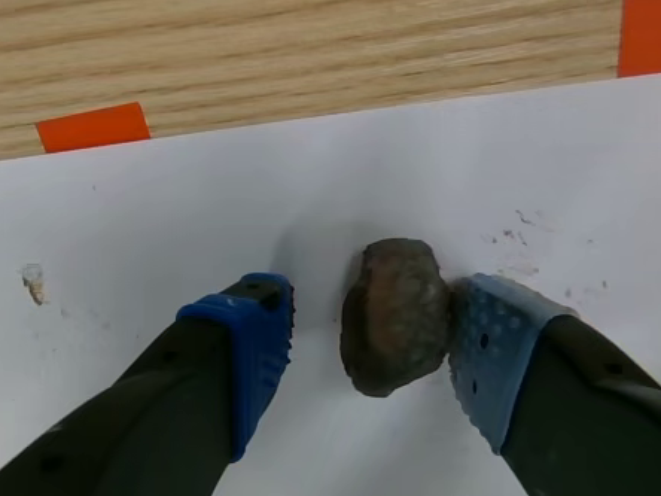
(1) Estimate the real-world distance between the dark brown mineral at <393, 313> and the spot at pixel <343, 46>.
1: 112 mm 2: 51 mm
Solution: 2
(2) I want to know how far the spot at pixel <241, 371> is from the white paper at <273, 191>.
1: 64 mm 2: 10 mm 3: 35 mm 4: 19 mm
Solution: 3
(3) How much distance separates the camera from the dark brown mineral at <393, 313>?
1: 173 mm 2: 252 mm 3: 81 mm 4: 119 mm
Solution: 4
(4) What depth would a depth sensor at the camera report for the white paper at <273, 191>?
1: 111 mm 2: 225 mm
Solution: 1
